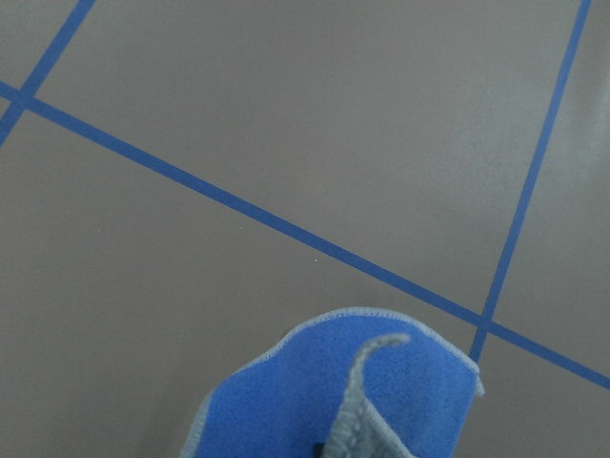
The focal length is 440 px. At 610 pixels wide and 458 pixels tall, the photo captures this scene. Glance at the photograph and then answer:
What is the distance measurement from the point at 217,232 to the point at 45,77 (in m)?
0.168

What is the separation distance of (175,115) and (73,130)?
0.240ft

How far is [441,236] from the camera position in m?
0.382

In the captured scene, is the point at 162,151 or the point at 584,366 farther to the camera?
the point at 584,366

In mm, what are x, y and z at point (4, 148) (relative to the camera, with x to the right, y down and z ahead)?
(-211, -58, 310)

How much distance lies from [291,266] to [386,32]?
0.744ft

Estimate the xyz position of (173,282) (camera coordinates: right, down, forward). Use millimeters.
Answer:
(-96, 38, 325)

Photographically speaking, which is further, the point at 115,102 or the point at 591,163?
the point at 591,163

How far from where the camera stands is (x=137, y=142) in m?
0.332

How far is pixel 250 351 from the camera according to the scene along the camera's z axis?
0.331 m

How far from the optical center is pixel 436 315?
0.371m

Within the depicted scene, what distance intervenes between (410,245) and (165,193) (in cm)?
20.2

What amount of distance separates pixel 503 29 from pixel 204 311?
0.383m

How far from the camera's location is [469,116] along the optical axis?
40.6cm

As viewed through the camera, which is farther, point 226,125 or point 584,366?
point 584,366

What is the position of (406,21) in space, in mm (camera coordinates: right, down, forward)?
(92, -191, 403)

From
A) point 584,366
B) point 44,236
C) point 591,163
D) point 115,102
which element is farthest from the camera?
point 591,163

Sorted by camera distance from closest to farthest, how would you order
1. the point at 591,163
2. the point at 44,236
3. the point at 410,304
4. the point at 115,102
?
the point at 44,236, the point at 115,102, the point at 410,304, the point at 591,163

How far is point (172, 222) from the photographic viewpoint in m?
0.330

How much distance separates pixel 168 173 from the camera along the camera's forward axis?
33.4 cm

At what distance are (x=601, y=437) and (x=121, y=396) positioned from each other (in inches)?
16.10

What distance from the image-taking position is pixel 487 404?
0.371m

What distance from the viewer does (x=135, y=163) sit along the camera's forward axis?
0.330 m
